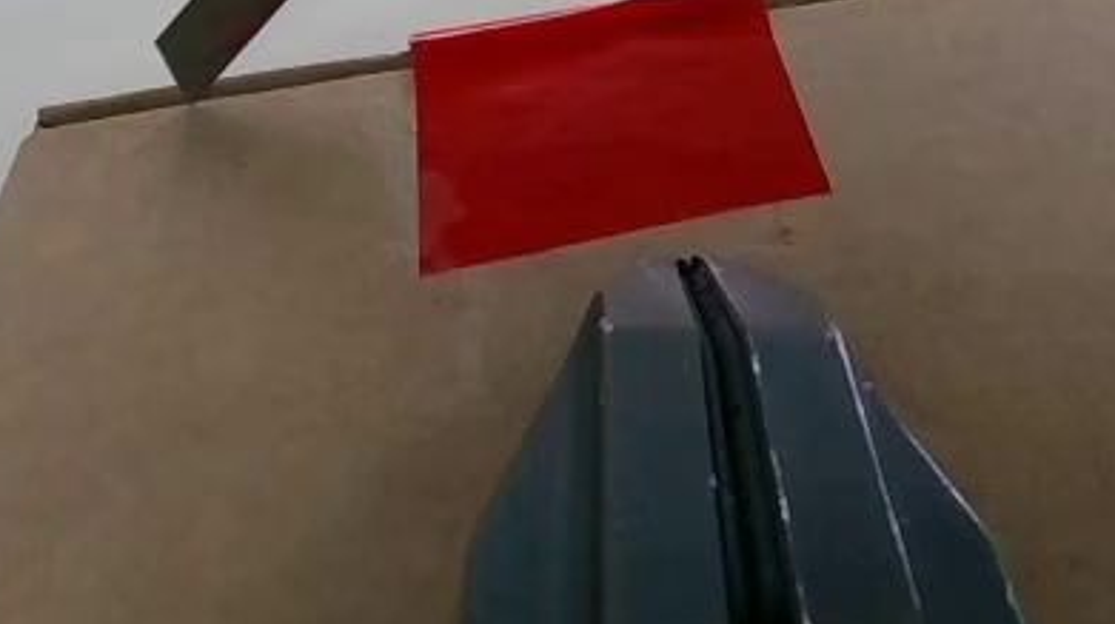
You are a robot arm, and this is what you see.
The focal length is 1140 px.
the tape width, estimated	44 millimeters
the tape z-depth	129 millimeters
